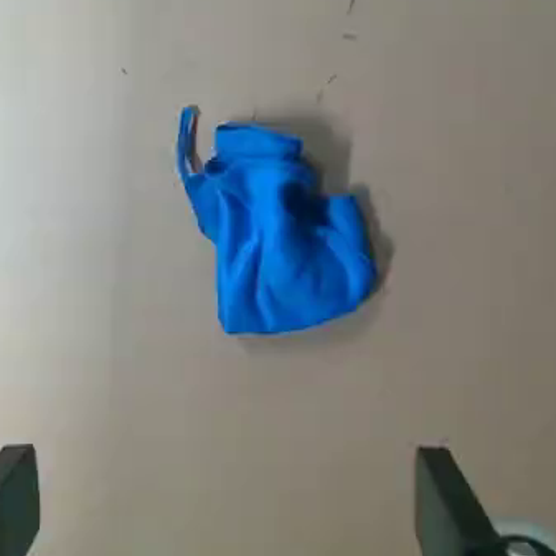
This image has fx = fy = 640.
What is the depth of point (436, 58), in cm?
40.8
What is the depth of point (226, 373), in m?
0.472
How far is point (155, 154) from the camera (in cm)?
42.5
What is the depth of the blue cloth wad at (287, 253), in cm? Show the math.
Real size: about 14.2 cm
Edge pixels: (251, 122), (308, 327)
Size in pixels = sqrt((308 - 251)^2 + (327 - 122)^2) = 213 px
Depth = focal length * real size / size in pixels = 640 * 14.2 / 213 = 42.7 cm
